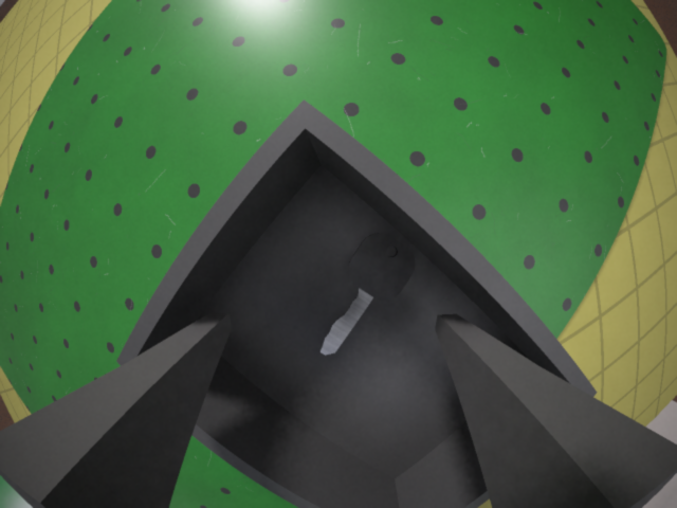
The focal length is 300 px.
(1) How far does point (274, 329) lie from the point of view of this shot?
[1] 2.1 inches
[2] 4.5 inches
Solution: [2]
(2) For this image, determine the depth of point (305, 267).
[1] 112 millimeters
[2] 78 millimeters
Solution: [1]
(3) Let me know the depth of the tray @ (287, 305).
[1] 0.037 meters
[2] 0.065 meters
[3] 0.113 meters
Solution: [3]
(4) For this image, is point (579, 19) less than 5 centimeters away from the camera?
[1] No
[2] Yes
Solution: [1]
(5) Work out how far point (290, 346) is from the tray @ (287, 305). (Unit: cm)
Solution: 1.7 centimeters
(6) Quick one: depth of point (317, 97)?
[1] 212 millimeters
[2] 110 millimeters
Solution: [2]
